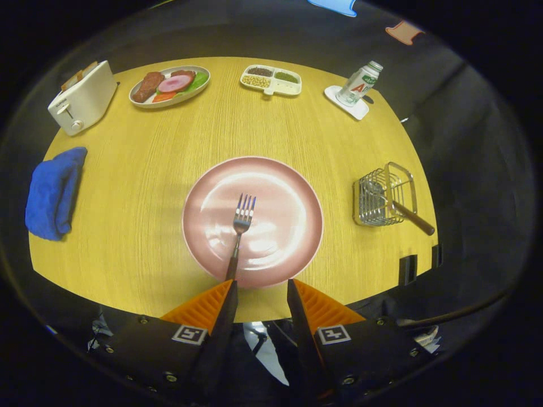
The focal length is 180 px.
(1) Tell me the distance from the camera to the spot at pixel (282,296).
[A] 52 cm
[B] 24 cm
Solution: [B]
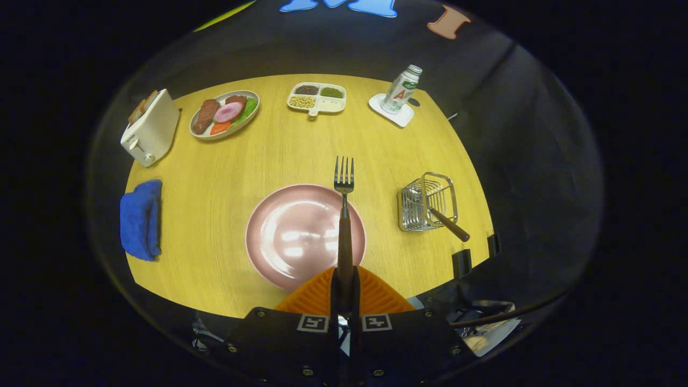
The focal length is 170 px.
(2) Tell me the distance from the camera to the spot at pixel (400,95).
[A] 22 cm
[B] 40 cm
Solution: [B]
